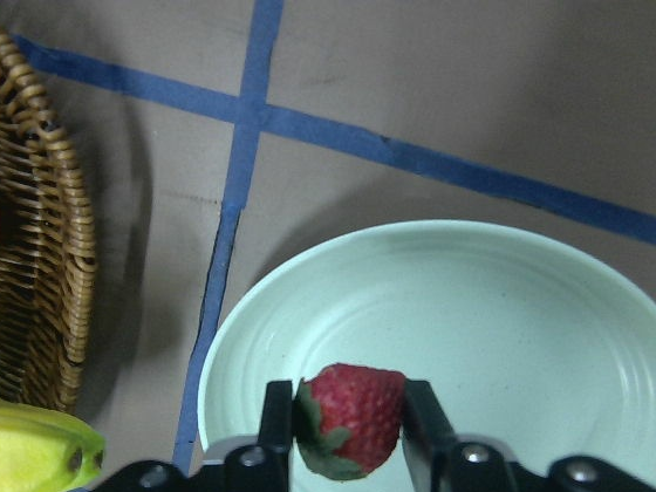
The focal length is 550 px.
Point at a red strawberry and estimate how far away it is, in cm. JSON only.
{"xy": [349, 407], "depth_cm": 14.0}
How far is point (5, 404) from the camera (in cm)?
19.7
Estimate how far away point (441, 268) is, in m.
0.202
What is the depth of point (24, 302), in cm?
24.8
